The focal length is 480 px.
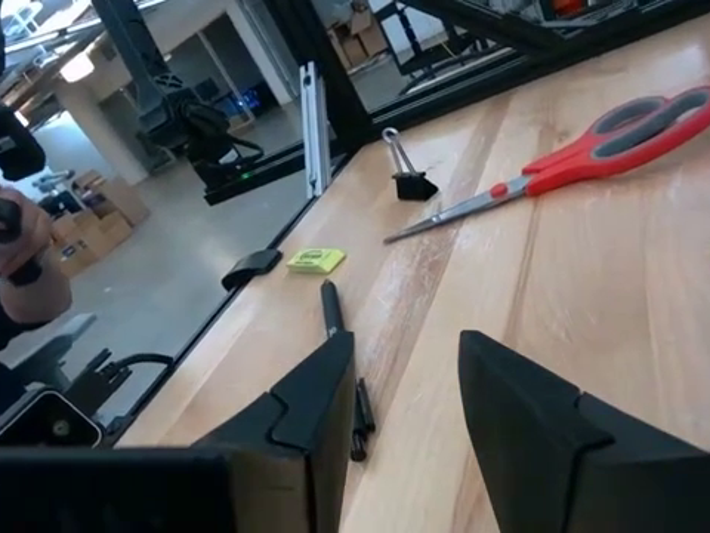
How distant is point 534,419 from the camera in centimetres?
6.7

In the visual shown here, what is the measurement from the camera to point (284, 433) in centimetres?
6.1

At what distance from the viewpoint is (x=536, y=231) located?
0.24m

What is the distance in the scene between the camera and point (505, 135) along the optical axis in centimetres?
37.0

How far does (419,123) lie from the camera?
1.705 ft

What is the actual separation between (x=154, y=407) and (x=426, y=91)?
42.9 centimetres

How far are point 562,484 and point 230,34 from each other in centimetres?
546.9

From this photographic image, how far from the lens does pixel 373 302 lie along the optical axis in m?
0.27

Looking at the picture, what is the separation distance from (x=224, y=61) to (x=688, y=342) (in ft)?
17.60

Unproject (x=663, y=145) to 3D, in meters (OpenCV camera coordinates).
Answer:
(0.152, -0.059, 0.231)

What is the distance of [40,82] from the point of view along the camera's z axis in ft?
15.53

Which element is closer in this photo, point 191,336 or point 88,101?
point 191,336

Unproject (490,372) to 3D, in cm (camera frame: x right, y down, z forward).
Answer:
(2.4, 1.9, 8.3)

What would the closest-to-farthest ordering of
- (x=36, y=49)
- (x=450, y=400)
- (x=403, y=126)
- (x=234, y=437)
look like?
(x=234, y=437) → (x=450, y=400) → (x=403, y=126) → (x=36, y=49)

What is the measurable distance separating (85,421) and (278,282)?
0.15 m

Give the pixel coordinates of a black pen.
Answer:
[332, 310]

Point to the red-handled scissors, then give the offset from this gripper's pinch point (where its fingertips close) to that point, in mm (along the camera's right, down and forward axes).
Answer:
(590, 145), offset (120, -86, 154)

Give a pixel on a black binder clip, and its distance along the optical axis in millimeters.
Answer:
[404,179], 355 millimeters

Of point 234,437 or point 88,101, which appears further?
point 88,101

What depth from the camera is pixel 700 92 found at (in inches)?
9.41
